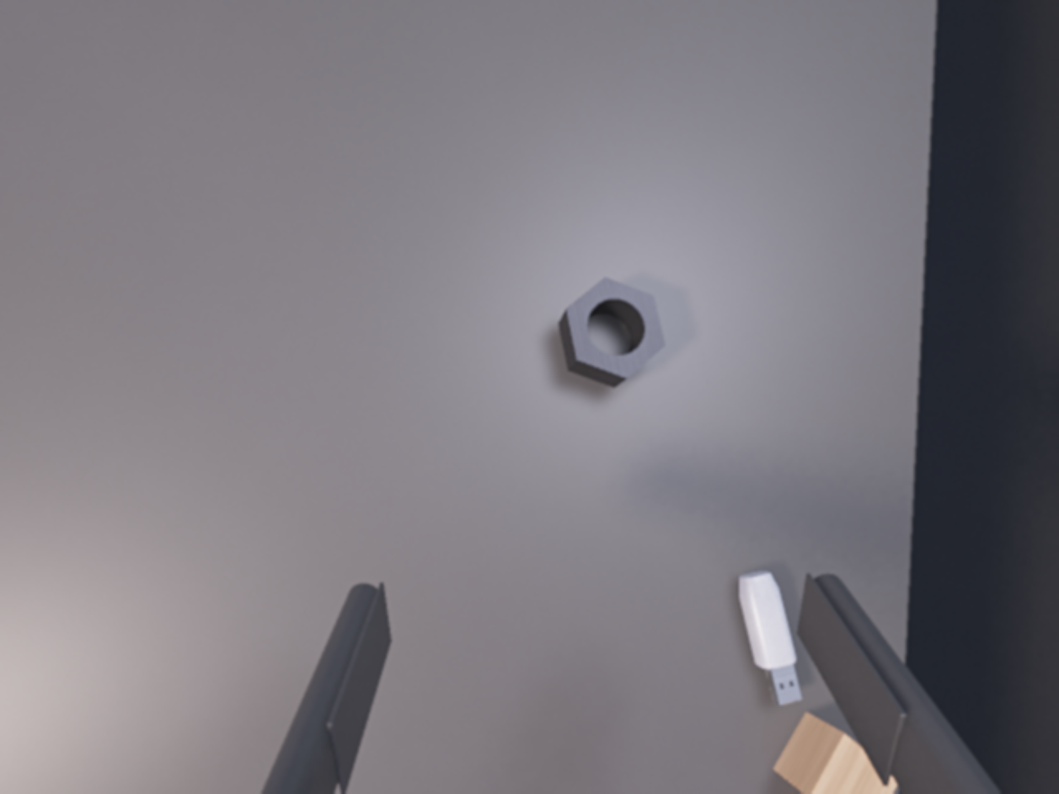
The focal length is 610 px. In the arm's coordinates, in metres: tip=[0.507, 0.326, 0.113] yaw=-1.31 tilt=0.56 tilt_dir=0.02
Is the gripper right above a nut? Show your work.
Nut: pixel (621, 308)
Spot straight below the gripper: (536, 570)
Offset right in the image ≈ 0.032 m
Offset up in the image ≈ 0.091 m
Image right, in the arm's axes = (cos(yaw), sin(yaw)) = (cos(-1.31), sin(-1.31)) = (0.258, -0.966)
Image up, in the arm's axes = (-sin(yaw), cos(yaw)) = (0.966, 0.258)
Move = offset right · image right + offset up · image up = 0.032 · (0.258, -0.966) + 0.091 · (0.966, 0.258) = (0.096, -0.007) m
Target = tip + move = (0.507, 0.326) + (0.096, -0.007) = (0.603, 0.319) m
Distance to move = √(0.096² + (-0.007)²) = 0.096 m
Lined up (within 0.02 m)? 0.096 ≥ 0.02, so no
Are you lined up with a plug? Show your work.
Plug: pixel (770, 634)
Spot straight below the gripper: (536, 570)
Offset right in the image ≈ 0.078 m
Offset up in the image ≈ -0.023 m
Image right, in the arm's axes = (cos(yaw), sin(yaw)) = (cos(-1.31), sin(-1.31)) = (0.258, -0.966)
Image up, in the arm's axes = (-sin(yaw), cos(yaw)) = (0.966, 0.258)
Move = offset right · image right + offset up · image up = 0.078 · (0.258, -0.966) + (-0.023) · (0.966, 0.258) = (-0.002, -0.081) m
Target = tip + move = (0.507, 0.326) + (-0.002, -0.081) = (0.505, 0.245) m
Distance to move = √((-0.002)² + (-0.081)²) = 0.081 m
Lined up (within 0.02 m)? 0.081 ≥ 0.02, so no
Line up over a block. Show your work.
Block: pixel (828, 761)
Spot straight below the gripper: (536, 570)
Offset right in the image ≈ 0.087 m
Offset up in the image ≈ -0.058 m
Image right, in the arm's axes = (cos(yaw), sin(yaw)) = (cos(-1.31), sin(-1.31)) = (0.258, -0.966)
Image up, in the arm's axes = (-sin(yaw), cos(yaw)) = (0.966, 0.258)
Move = offset right · image right + offset up · image up = 0.087 · (0.258, -0.966) + (-0.058) · (0.966, 0.258) = (-0.034, -0.099) m
Target = tip + move = (0.507, 0.326) + (-0.034, -0.099) = (0.473, 0.227) m
Distance to move = √((-0.034)² + (-0.099)²) = 0.105 m
Already lined up (within 0.02 m)? 0.105 ≥ 0.02, so no
